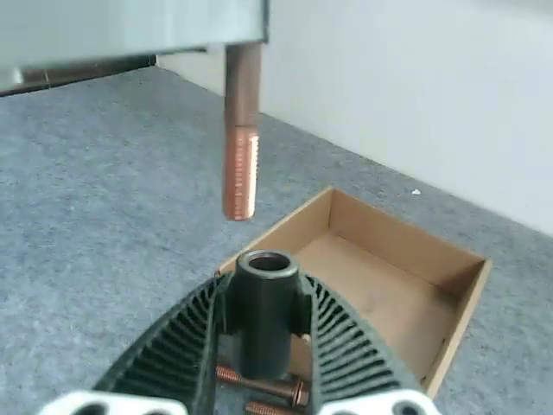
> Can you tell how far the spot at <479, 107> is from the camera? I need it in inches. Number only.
16.8
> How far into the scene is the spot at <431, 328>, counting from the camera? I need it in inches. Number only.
12.3
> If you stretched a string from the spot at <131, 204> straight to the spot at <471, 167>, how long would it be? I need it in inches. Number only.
15.1
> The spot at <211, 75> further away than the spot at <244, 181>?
yes
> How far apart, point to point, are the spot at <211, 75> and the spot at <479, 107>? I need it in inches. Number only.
17.2
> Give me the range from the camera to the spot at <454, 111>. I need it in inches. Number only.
17.5
